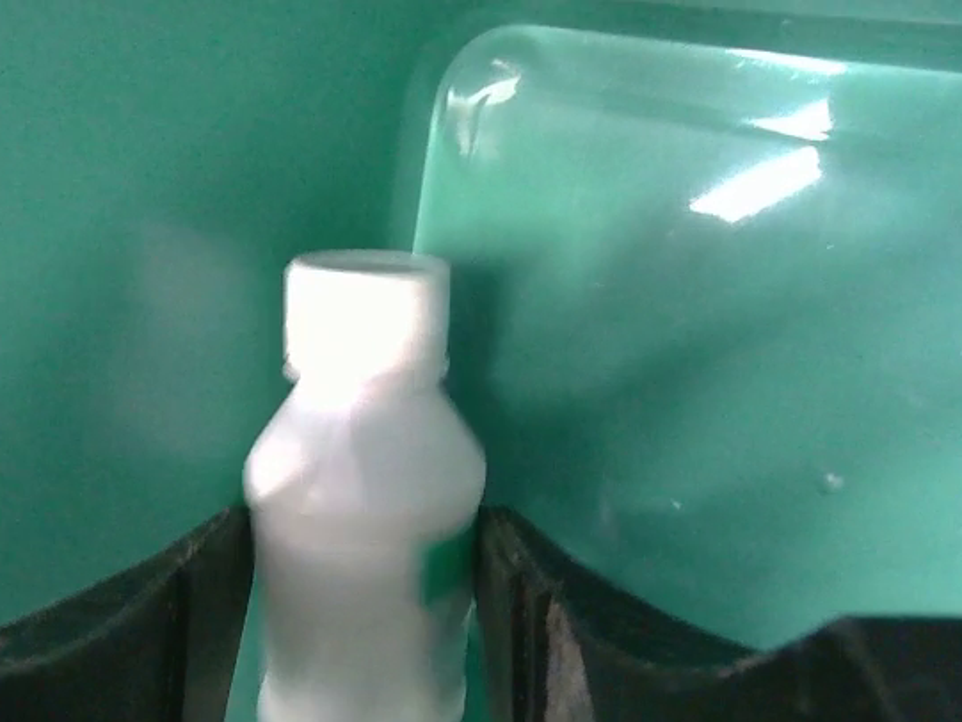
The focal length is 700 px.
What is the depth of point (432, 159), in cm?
15.5
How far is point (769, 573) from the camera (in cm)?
14.7
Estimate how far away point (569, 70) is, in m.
0.133
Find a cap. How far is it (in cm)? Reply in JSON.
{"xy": [367, 310], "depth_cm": 10.4}
